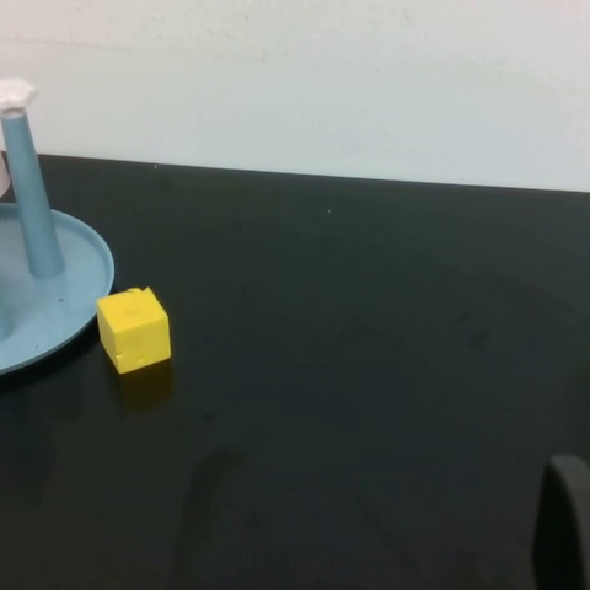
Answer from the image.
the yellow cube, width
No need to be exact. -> The width across the yellow cube works out to 45 millimeters.
